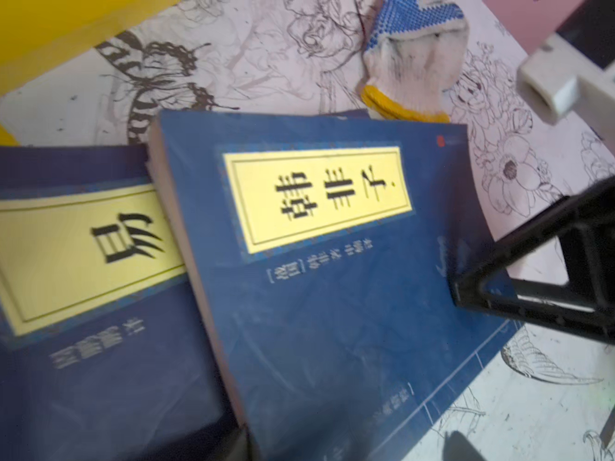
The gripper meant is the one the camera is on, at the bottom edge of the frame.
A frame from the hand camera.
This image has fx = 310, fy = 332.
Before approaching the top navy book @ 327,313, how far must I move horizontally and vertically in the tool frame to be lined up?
left 6 mm, up 21 mm
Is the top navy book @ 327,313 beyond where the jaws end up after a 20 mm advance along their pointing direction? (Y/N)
Y
